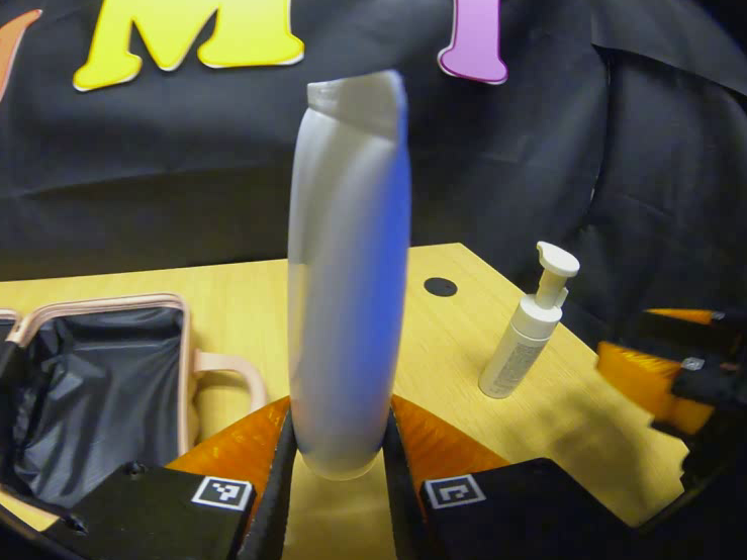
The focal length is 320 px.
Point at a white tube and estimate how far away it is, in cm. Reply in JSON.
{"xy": [348, 267], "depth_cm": 7.7}
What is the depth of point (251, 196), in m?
0.444
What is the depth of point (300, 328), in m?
0.088
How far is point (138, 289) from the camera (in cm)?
41.8
